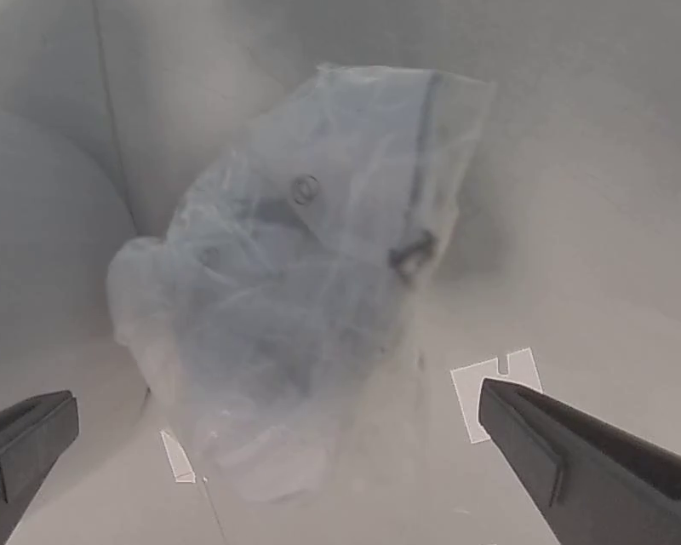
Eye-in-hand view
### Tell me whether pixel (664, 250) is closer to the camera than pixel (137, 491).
Yes.

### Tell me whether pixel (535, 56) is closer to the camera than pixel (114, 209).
Yes.

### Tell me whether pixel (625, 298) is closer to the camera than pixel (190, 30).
Yes.

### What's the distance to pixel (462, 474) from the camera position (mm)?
The estimated depth of pixel (462, 474) from the camera is 163mm.

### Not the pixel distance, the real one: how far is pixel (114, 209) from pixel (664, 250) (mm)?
The straight-line distance between pixel (114, 209) and pixel (664, 250) is 220mm.

